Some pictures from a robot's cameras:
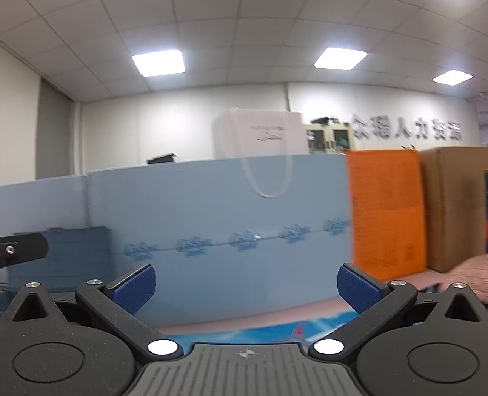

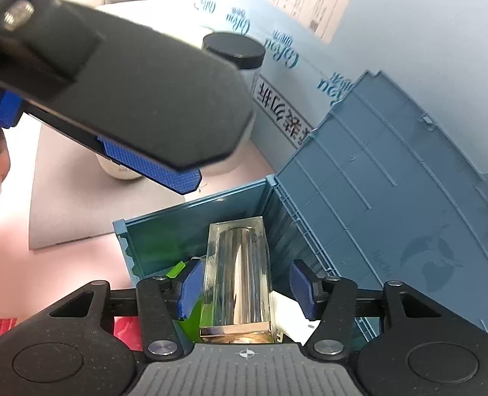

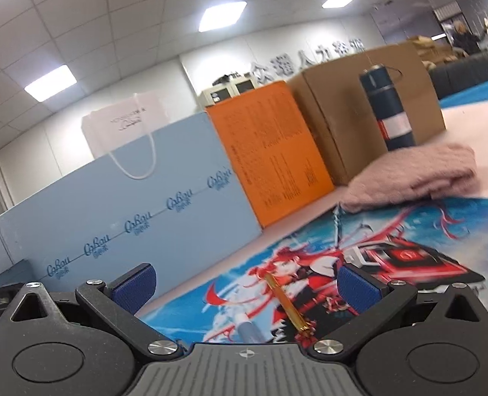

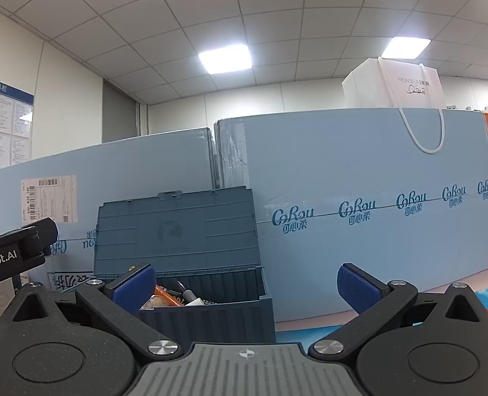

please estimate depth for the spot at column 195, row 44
9.0 ft

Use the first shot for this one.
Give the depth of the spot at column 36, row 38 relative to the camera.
6.2 ft

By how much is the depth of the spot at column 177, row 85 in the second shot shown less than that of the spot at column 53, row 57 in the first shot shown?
7.5 ft

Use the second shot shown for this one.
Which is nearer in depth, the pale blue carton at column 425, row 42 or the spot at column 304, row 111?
The pale blue carton at column 425, row 42

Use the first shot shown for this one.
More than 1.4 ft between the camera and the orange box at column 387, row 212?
Yep

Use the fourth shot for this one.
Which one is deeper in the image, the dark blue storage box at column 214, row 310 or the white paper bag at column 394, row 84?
The white paper bag

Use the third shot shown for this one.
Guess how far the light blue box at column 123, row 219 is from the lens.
1.5 ft

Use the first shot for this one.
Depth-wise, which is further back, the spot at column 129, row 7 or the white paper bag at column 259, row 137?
The spot at column 129, row 7

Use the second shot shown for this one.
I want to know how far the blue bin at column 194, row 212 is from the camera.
0.6 ft

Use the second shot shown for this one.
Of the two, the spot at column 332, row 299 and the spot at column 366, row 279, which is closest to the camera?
The spot at column 332, row 299

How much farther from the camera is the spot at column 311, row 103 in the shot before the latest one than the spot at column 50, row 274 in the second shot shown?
1.2 ft

